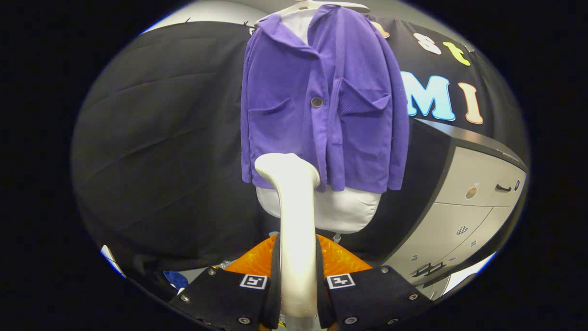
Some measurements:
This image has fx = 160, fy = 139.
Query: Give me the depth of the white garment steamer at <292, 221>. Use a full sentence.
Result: Seen from the camera, the white garment steamer at <292, 221> lies at a depth of 12.0 cm.
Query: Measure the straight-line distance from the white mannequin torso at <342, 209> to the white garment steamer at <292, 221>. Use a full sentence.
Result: The vector from the white mannequin torso at <342, 209> to the white garment steamer at <292, 221> has a length of 22.2 cm.
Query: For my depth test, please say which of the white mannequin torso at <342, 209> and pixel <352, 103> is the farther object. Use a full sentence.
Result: Between the white mannequin torso at <342, 209> and pixel <352, 103>, the one lying at greater depth is the white mannequin torso at <342, 209>.
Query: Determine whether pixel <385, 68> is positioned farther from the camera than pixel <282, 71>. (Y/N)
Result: N
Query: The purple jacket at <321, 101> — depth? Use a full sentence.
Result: Seen from the camera, the purple jacket at <321, 101> lies at a depth of 25.0 cm.
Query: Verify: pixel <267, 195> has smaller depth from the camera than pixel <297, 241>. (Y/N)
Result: N
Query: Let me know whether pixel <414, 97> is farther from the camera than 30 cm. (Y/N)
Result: Y
